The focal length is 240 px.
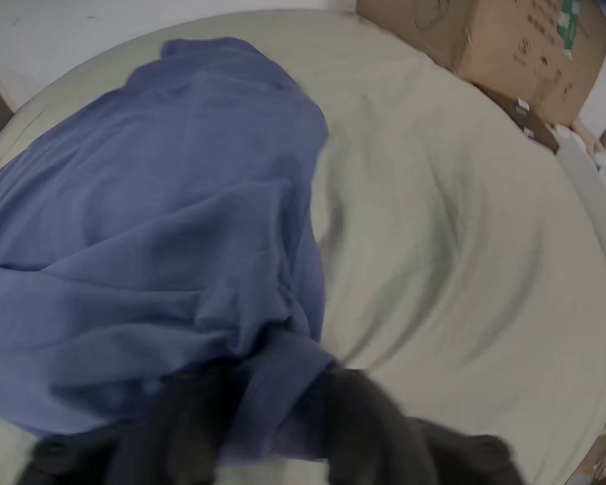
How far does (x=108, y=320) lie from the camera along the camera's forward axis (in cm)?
9.7

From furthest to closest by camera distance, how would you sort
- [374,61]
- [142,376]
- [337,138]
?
[374,61] > [337,138] > [142,376]

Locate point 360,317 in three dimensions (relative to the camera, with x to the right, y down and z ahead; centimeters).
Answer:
(2.9, 3.5, 11.2)

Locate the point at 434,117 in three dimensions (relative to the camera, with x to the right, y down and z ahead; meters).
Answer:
(0.141, -0.132, 0.212)

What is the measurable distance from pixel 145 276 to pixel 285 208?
0.289ft

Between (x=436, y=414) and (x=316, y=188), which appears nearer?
(x=436, y=414)

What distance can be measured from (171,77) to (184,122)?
0.108 metres

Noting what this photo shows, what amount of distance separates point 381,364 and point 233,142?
167 millimetres

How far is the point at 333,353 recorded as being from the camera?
0.103 meters

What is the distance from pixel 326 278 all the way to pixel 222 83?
211 millimetres

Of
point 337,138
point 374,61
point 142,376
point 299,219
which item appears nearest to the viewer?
point 142,376

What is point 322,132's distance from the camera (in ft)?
0.568

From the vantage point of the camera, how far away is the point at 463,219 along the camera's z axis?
148mm

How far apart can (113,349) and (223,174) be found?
0.120m

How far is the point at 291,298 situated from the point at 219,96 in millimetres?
190

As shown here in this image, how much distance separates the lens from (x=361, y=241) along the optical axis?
13.1cm

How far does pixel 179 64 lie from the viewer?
0.708 ft

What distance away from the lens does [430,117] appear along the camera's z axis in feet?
0.689

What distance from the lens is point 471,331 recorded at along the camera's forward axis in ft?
0.366

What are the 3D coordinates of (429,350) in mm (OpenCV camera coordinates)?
(67, 53, 106)

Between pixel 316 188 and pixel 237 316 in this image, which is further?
pixel 316 188

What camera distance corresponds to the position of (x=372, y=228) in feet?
0.445

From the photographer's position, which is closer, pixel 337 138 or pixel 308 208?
pixel 308 208
